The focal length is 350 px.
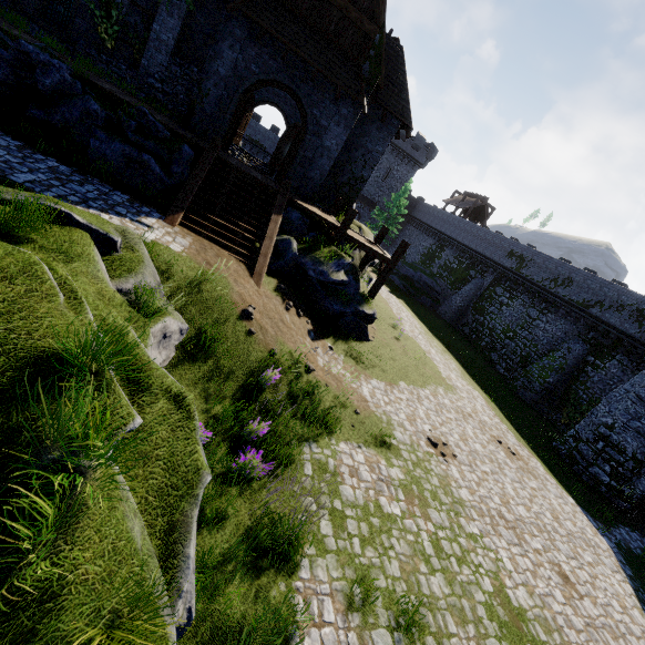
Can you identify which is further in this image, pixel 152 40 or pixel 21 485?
pixel 152 40

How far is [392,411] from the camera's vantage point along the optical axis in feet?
41.9

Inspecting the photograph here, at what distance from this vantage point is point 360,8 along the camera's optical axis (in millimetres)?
14326

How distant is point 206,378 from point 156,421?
3.47m

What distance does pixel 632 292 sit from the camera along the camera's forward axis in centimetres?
2367

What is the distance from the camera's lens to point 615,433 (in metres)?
18.3

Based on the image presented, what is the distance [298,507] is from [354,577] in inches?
62.6

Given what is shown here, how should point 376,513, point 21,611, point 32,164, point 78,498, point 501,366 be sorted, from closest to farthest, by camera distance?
1. point 21,611
2. point 78,498
3. point 376,513
4. point 32,164
5. point 501,366

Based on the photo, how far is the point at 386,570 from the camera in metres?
6.94

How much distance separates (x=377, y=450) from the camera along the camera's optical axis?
1025 cm

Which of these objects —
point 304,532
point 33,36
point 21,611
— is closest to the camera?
point 21,611

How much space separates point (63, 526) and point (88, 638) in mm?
916

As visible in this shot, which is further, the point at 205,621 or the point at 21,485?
the point at 205,621

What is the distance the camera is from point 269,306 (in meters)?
11.3

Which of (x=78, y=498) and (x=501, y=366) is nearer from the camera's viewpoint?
(x=78, y=498)

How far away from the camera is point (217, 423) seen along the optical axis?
303 inches

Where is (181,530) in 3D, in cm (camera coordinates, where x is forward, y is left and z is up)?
(438, 173, -255)

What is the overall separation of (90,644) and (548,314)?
110ft

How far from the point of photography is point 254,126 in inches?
1923

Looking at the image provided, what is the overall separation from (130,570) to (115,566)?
16 centimetres

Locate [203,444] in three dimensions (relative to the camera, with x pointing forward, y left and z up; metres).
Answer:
(7.10, 2.36, -2.44)

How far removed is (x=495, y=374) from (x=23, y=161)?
98.6ft

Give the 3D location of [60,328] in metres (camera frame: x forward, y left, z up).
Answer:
(4.24, 3.08, -0.07)
